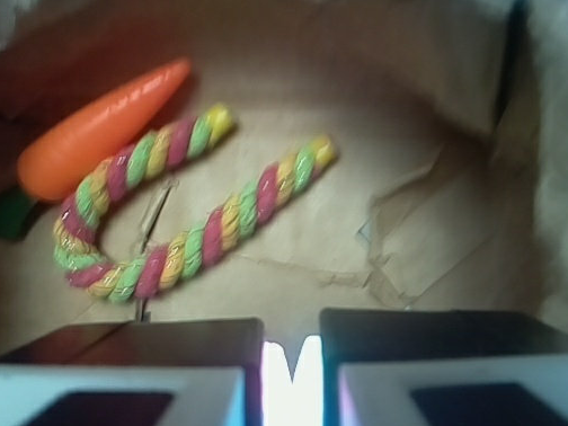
how far is the spot at pixel (227, 263) from the spot at pixel (191, 109) in real life
a. 41 mm
b. 76 mm
b.
Find the depth of the spot at pixel (81, 200).
a. 312 mm
b. 163 mm
b.
Could you estimate how far the spot at pixel (174, 241) is from the camera?
a. 463 mm
b. 780 mm
c. 163 mm
d. 275 mm
c.
Judging from the image, how far is the spot at pixel (419, 168) from the spot at pixel (340, 77)?
a. 114 mm
b. 55 mm
b.
I'd like the distance from the camera to the spot at pixel (191, 109).
a. 88 mm
b. 178 mm
c. 125 mm
d. 62 mm
b.
How far back from the lens is the spot at pixel (227, 263)?
a. 173 mm
b. 85 mm
c. 353 mm
a.
